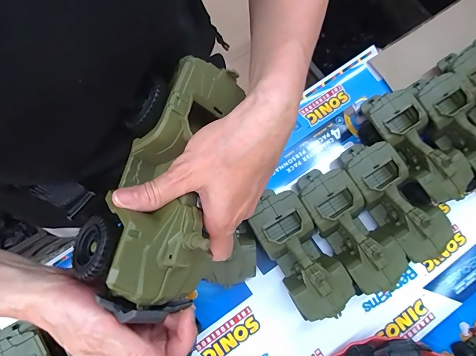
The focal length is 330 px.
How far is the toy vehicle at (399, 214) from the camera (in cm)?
48.6
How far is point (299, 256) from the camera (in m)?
0.426
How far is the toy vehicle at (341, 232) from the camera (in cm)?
47.6
